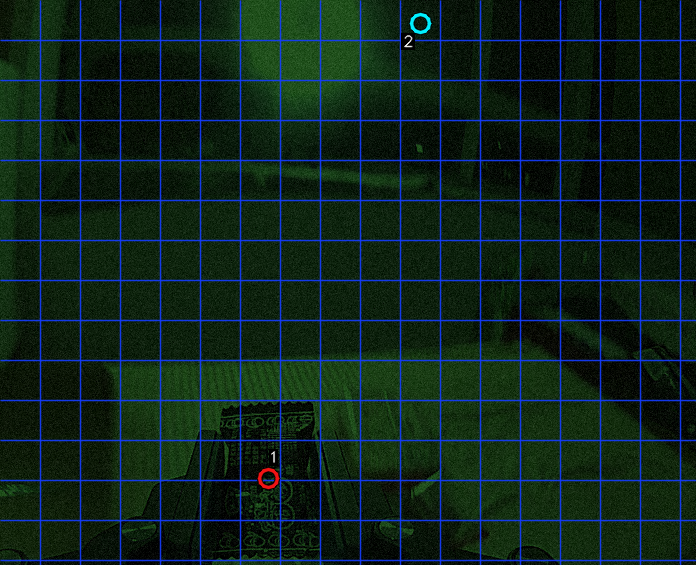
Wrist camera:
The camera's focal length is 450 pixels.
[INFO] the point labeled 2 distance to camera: 1.660 metres
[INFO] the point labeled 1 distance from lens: 0.105 metres
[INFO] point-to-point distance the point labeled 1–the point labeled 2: 1.960 metres
